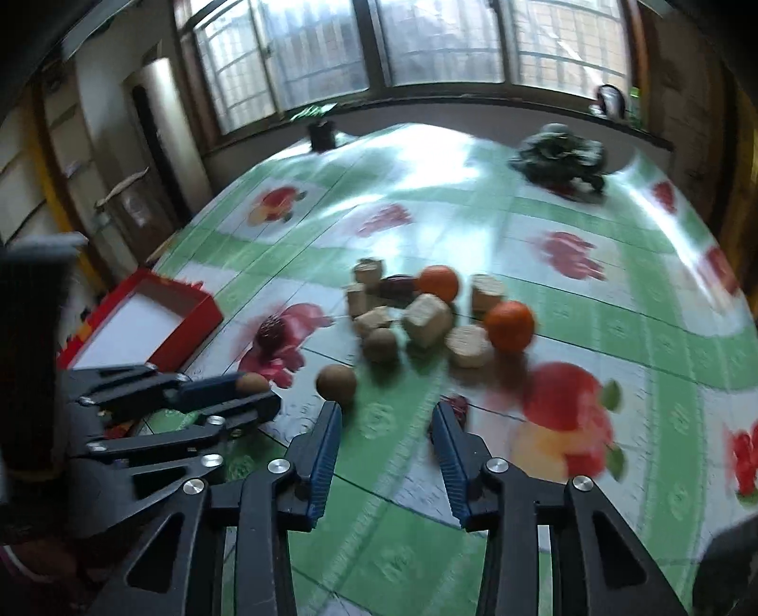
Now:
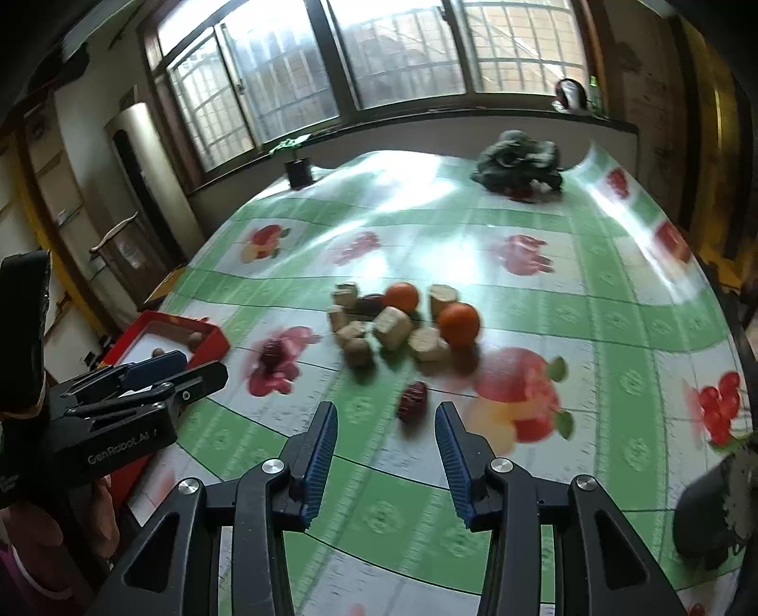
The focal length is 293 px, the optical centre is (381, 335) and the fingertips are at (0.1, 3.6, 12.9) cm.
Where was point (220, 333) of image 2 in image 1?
[213, 302]
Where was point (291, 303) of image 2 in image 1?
[299, 274]
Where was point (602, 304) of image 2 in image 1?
[653, 324]
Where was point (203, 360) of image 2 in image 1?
[191, 332]
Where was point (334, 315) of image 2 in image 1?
[353, 294]
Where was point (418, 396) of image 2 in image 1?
[457, 414]
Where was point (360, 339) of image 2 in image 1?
[385, 329]
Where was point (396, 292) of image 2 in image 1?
[432, 277]
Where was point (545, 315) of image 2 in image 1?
[597, 329]
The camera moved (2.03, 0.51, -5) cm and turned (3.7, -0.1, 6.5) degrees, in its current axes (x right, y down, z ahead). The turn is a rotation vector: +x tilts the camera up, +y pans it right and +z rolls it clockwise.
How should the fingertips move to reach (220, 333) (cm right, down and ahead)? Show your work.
Same point in image 1: (213, 302)
Lens distortion: too large to triangulate
Depth ≈ 29.0 cm
Right of the camera ≈ -17.8 cm
Down from the camera ≈ -0.2 cm
From the fingertips = (right, down, depth) - fingertips = (-17.8, -0.2, 29.0) - (0.1, 3.6, 12.9) = (-17.9, -3.8, 16.1) cm
Between the fingers? no
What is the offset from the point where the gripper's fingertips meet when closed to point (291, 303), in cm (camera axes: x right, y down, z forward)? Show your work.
Same point in image 1: (299, 274)
Lens distortion: small
Without the rotation = (299, 274) rotated by (-3.7, 0.1, -6.5) degrees = (295, 303)
Shift in x = 295 - 291 = 4 px, too small to triangulate
Depth ≈ 33.4 cm
Right of the camera ≈ -10.7 cm
Down from the camera ≈ -3.8 cm
From the fingertips = (right, down, depth) - fingertips = (-10.7, -3.8, 33.4) - (0.1, 3.6, 12.9) = (-10.8, -7.4, 20.5) cm
Between the fingers? no
